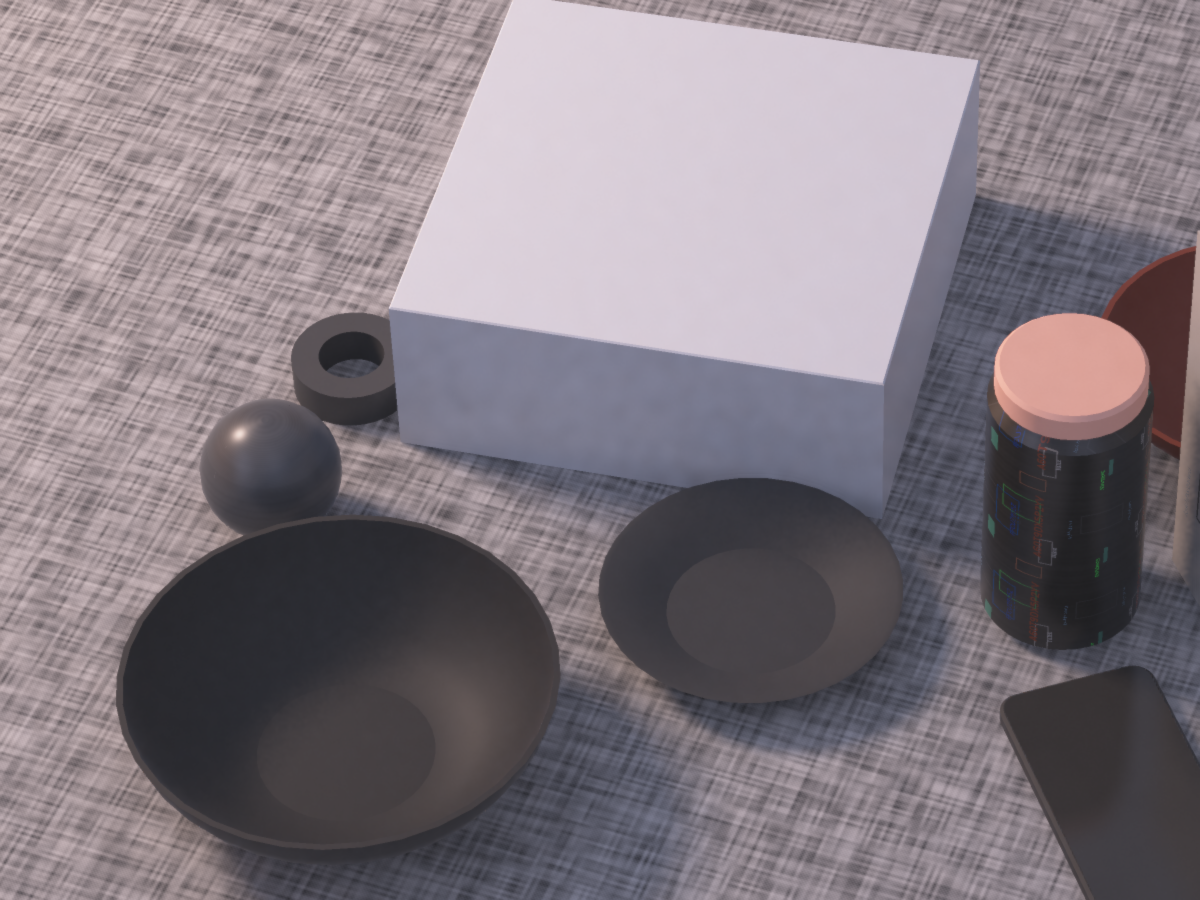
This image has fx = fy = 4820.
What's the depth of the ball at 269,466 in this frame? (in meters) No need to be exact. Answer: 2.2 m
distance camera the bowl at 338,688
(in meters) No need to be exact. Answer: 2.2 m
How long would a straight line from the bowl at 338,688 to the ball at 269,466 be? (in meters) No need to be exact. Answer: 0.1 m
